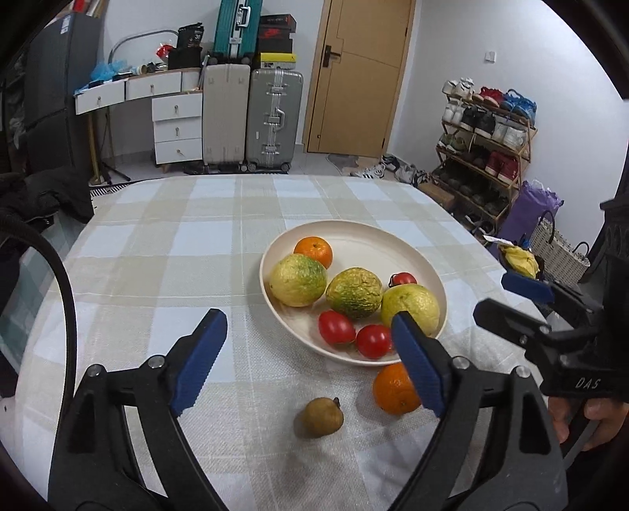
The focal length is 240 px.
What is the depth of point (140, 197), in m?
0.414
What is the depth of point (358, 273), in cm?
24.2
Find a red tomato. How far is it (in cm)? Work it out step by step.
Position in the image: (337, 329)
Edge pixels: (319, 329), (353, 325)
Size in the image = √((353 - 319)² + (329 - 325)²) = 34 px
True size ≈ 3.3 cm
Depth = focal length · true size / size in the image = 240 · 3.3 / 34 = 23.3 cm
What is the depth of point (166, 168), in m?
1.816
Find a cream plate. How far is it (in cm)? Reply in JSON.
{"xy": [368, 247], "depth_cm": 36.6}
